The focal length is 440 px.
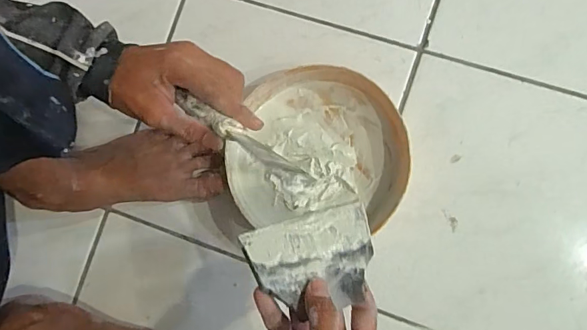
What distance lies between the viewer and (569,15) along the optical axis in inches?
19.04

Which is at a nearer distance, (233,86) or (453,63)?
(233,86)

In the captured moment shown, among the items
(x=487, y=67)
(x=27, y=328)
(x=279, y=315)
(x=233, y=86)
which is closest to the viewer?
(x=279, y=315)

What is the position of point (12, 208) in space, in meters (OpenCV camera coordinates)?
(-0.354, 0.055, 0.556)

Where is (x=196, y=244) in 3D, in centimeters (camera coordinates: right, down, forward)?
(-11.8, 9.6, 53.1)

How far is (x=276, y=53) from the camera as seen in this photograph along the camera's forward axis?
0.534 metres

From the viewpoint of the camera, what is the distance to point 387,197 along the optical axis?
0.480m

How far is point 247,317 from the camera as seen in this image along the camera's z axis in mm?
517

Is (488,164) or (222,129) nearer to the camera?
(222,129)

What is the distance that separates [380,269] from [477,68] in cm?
25.5

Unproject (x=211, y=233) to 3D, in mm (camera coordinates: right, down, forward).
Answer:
(-99, 83, 531)

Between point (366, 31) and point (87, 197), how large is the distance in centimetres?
37.1

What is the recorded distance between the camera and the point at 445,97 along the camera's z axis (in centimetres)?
50.1

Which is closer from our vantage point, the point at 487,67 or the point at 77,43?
the point at 77,43

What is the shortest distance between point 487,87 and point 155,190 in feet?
1.305

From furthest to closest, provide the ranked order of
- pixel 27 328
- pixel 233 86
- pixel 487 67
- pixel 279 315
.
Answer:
pixel 487 67 → pixel 27 328 → pixel 233 86 → pixel 279 315

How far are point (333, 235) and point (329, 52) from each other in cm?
25.5

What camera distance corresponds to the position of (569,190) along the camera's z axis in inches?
18.79

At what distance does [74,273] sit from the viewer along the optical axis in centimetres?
54.8

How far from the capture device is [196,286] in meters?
0.527

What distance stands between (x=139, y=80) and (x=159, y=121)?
1.49 inches

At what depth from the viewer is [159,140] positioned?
52.1 centimetres

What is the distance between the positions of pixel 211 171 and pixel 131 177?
9.0 centimetres
